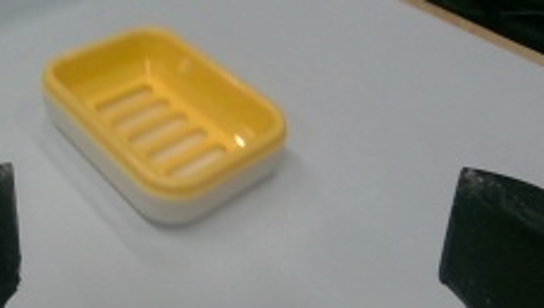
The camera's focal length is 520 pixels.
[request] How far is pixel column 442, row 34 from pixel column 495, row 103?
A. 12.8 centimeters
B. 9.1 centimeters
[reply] B.
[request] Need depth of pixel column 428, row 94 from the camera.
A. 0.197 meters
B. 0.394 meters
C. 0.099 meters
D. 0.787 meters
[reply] B.
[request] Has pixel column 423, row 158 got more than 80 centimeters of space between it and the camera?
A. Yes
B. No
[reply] B.
